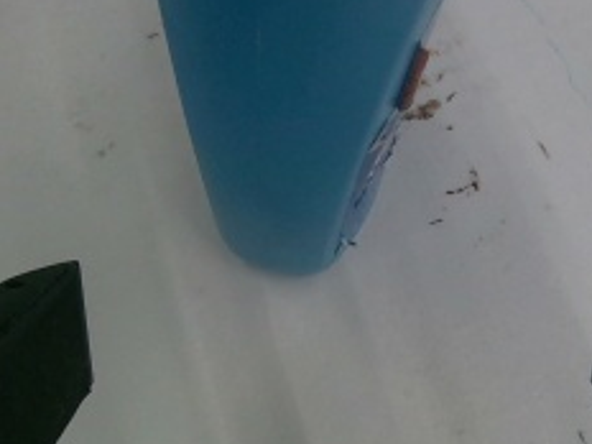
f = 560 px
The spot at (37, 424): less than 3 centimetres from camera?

No.

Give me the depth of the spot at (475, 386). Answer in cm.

18

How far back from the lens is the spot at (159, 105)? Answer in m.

0.21

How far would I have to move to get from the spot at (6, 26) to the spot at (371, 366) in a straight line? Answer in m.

0.19

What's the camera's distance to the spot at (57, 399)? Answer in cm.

8

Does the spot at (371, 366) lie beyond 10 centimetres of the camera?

Yes.

